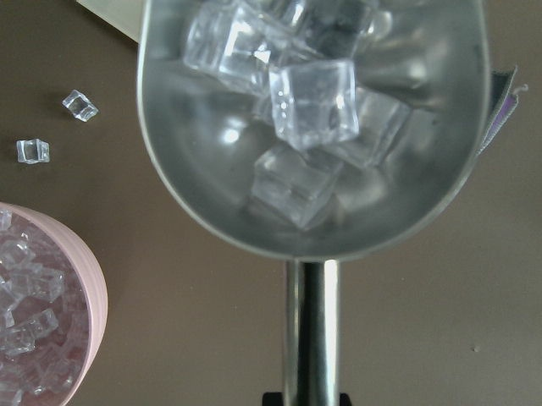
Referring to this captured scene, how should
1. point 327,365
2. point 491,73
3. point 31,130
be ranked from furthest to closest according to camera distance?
point 31,130 → point 491,73 → point 327,365

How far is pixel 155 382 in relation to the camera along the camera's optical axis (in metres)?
0.40

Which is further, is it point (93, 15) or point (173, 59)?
point (93, 15)

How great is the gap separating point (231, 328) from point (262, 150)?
320 mm

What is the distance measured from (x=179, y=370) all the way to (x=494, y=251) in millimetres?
345

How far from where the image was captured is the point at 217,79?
0.13 m

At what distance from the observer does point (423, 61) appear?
12.2 cm

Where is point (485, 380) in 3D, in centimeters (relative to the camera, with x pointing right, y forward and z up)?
(21.5, 39.3, -18.0)

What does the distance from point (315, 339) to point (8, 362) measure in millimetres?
380

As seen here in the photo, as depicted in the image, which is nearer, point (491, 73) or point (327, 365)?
point (327, 365)

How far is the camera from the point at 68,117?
0.42m

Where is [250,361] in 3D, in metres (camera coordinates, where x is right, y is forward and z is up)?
(-0.022, 0.402, -0.164)

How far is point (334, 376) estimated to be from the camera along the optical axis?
11.0cm

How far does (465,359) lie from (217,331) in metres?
0.25

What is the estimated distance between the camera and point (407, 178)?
11.4 cm

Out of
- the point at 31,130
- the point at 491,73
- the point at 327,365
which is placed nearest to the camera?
the point at 327,365

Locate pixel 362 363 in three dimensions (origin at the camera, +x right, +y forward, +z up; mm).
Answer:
(92, 398, -165)

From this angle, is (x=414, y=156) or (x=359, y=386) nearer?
(x=414, y=156)

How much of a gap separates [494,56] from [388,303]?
28.0 centimetres

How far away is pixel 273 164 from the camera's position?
0.12 m

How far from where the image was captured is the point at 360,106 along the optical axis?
12.5cm

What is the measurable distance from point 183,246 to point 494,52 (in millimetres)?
383

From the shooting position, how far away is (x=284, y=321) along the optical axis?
11.2 centimetres
